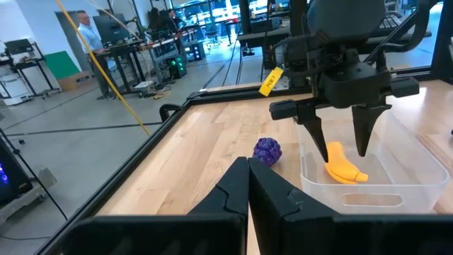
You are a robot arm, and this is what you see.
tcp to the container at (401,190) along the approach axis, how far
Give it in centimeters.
9.6 cm
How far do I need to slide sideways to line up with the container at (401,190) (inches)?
right by 6.4 in
